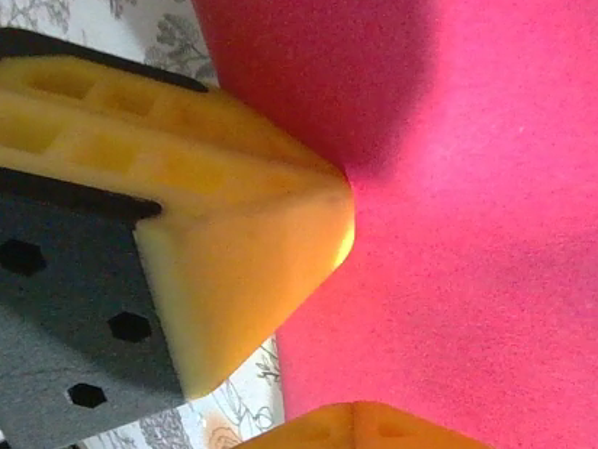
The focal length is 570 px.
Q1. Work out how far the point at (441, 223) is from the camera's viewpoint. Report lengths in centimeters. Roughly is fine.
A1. ~9 cm

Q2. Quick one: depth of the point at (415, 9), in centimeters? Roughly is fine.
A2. ~8 cm

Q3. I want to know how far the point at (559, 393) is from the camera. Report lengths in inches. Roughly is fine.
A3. ~3 in

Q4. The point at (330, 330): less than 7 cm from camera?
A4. no

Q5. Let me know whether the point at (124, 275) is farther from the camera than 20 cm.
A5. no

